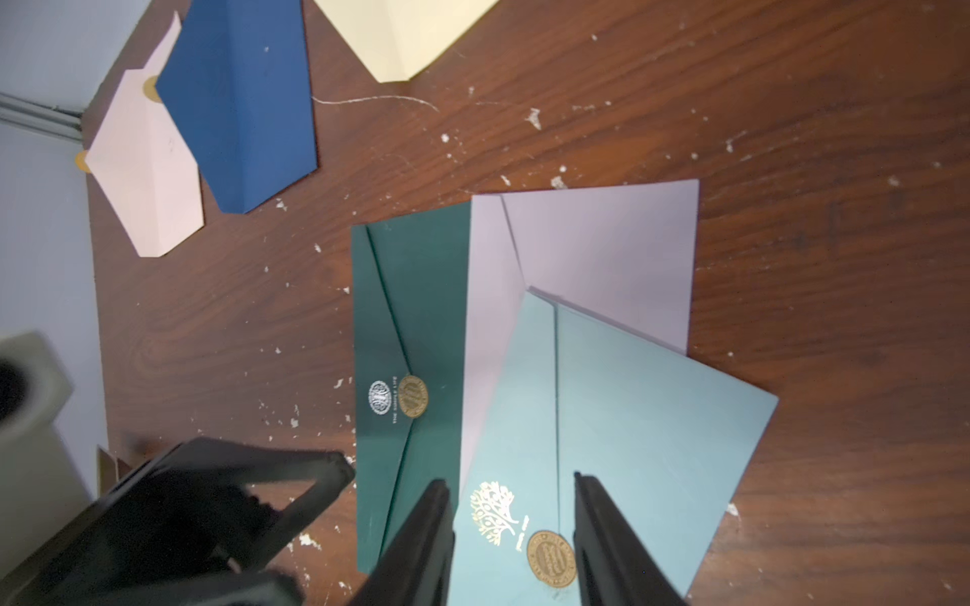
Taking error as where the robot ended minus where it should be, in image x increasing rightward: if it should be at the lavender envelope at <597, 247> but ended at the dark green envelope at <409, 253>, is the error negative or positive? negative
From the camera's view, would pushing the teal envelope at <604, 407> on its left side make it slide toward the dark green envelope at <409, 253>? no
Reading the picture as a north-up map, is the dark green envelope at <409, 253> further north than the teal envelope at <604, 407>? yes
If you swept your eyes up from the bottom edge of the picture, which of the dark green envelope at <409, 253> or the teal envelope at <604, 407> would you come to first? the teal envelope
